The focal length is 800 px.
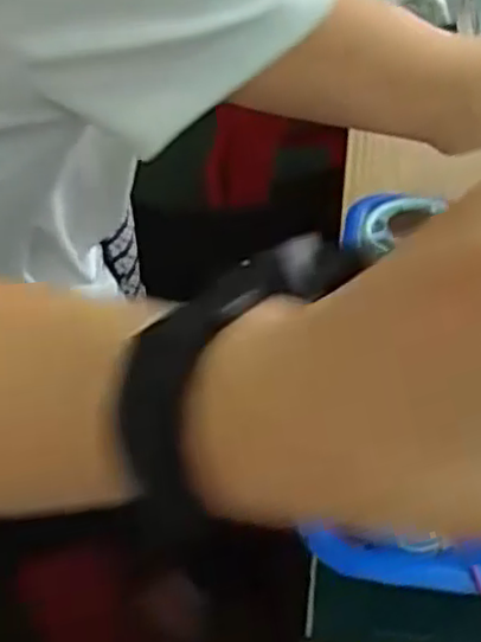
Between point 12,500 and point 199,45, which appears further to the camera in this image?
point 199,45

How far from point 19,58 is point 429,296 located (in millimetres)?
270

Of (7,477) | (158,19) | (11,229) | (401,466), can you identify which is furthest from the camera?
(11,229)

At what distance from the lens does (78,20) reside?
34.4 cm

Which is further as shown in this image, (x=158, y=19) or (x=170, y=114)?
(x=170, y=114)

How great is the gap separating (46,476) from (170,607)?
2.263ft

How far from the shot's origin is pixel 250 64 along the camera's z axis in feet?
1.205

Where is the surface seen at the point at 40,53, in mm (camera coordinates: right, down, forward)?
(-90, -120, 355)

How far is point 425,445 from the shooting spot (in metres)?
0.158

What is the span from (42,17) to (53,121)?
2.59 inches

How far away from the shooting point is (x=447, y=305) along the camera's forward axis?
5.91 inches

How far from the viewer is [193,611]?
0.950 metres

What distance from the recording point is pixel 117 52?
356mm

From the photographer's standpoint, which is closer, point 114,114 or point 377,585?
point 377,585

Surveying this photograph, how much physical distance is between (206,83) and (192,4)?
42 millimetres

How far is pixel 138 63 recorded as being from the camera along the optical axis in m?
0.361

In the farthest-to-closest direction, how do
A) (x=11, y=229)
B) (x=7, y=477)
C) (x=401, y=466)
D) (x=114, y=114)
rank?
(x=11, y=229) → (x=114, y=114) → (x=7, y=477) → (x=401, y=466)

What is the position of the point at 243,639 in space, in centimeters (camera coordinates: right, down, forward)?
(0.8, 33.6, 94.6)

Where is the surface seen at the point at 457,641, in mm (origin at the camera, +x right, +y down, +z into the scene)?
(83, 118, 319)

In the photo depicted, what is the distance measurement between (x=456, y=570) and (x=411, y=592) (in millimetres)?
19

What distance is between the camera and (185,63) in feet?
1.193

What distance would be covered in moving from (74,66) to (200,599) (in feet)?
2.371

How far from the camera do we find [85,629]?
93.3cm
